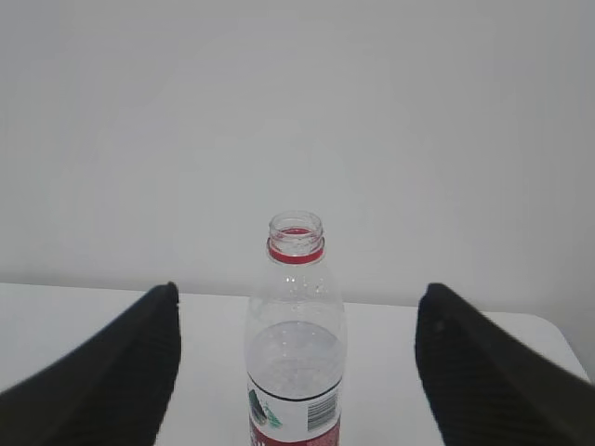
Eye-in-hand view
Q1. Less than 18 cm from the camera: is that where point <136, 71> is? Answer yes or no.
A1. no

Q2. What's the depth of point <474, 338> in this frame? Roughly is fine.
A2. 9 cm

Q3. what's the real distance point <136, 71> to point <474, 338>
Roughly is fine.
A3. 42 cm

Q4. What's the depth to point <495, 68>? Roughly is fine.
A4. 40 cm

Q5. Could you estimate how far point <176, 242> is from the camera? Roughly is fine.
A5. 53 cm

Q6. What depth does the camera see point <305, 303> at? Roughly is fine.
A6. 25 cm

